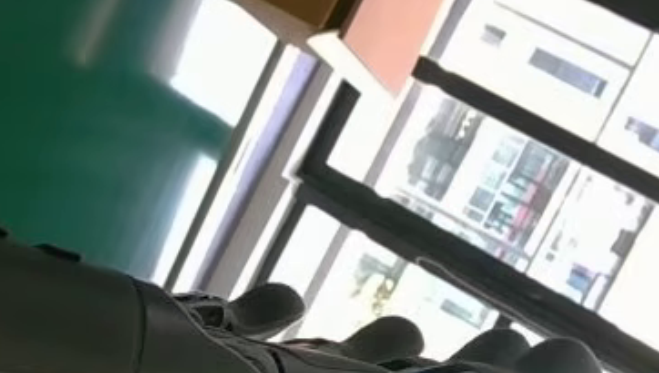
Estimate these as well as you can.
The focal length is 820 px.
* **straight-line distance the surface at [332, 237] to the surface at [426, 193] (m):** 0.33
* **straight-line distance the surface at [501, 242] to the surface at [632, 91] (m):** 0.57
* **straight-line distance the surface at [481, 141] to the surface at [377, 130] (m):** 0.33
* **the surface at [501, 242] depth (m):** 2.33
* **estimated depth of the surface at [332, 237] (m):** 2.54
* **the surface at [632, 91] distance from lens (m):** 2.21
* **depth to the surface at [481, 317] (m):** 2.34
